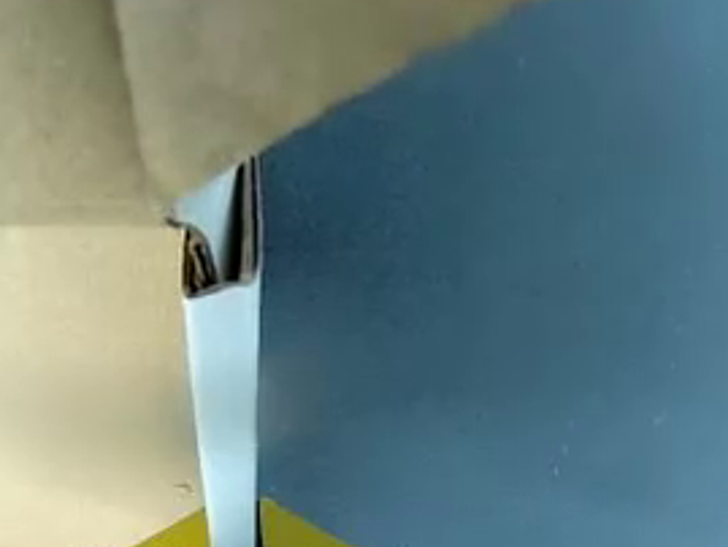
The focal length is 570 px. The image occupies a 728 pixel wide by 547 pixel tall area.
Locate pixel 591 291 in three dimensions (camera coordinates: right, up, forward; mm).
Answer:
(78, -5, 183)

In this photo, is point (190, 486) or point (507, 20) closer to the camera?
point (190, 486)

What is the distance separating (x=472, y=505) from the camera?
0.642ft

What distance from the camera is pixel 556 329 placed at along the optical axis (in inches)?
7.27

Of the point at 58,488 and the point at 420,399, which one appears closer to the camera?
the point at 58,488

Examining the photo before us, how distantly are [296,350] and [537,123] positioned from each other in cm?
10.8

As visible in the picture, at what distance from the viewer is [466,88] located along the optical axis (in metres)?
0.17

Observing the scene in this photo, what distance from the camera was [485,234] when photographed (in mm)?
180

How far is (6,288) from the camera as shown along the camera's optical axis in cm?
8.8

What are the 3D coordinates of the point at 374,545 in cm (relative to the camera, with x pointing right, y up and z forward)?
(0.8, -10.2, 19.9)

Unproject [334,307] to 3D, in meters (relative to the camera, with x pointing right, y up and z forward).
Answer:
(-0.010, -0.011, 0.184)

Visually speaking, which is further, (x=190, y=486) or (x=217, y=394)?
(x=190, y=486)

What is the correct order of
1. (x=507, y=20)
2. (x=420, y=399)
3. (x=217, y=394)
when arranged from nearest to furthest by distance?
1. (x=217, y=394)
2. (x=507, y=20)
3. (x=420, y=399)

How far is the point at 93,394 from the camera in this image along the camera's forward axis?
3.86 inches

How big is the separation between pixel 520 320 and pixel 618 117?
0.08 metres

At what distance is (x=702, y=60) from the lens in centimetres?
16.9

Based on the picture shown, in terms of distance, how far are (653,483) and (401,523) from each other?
103mm

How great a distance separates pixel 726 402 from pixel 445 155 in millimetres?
148

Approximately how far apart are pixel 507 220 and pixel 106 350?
0.422 feet

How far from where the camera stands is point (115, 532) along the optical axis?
4.50 inches

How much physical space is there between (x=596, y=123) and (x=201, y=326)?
6.38 inches

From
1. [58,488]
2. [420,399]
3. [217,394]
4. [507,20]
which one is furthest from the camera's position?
[420,399]

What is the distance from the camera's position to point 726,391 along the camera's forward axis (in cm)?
18.9
